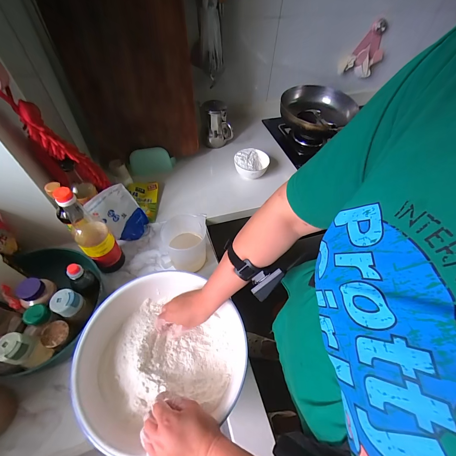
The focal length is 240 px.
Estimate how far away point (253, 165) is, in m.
0.898
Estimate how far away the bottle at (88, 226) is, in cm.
58.1
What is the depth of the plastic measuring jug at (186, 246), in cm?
66.0
